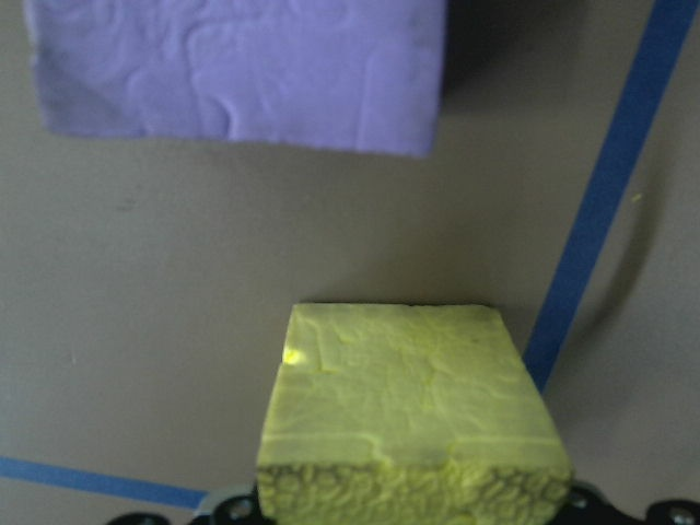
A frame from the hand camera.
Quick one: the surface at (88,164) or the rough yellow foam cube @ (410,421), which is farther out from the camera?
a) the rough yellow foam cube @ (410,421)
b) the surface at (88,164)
b) the surface at (88,164)
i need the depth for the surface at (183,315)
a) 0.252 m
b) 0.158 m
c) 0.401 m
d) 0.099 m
b) 0.158 m
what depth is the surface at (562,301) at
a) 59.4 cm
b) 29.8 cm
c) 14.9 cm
c) 14.9 cm
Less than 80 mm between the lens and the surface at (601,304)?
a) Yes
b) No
b) No
